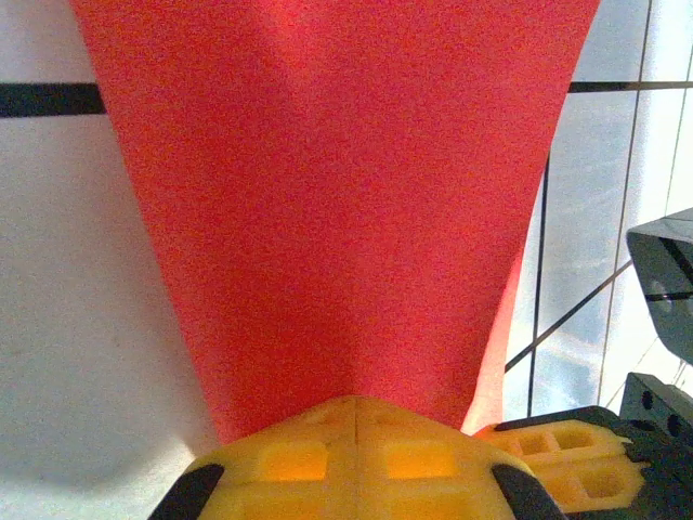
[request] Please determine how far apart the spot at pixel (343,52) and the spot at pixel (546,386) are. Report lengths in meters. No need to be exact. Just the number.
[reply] 0.18
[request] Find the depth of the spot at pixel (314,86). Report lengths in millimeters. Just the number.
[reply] 69
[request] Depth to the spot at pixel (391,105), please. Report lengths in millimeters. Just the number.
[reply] 80
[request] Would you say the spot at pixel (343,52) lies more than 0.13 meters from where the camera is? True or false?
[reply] False
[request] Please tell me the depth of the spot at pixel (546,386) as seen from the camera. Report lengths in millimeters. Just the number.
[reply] 198
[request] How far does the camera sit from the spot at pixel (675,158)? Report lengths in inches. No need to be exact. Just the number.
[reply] 11
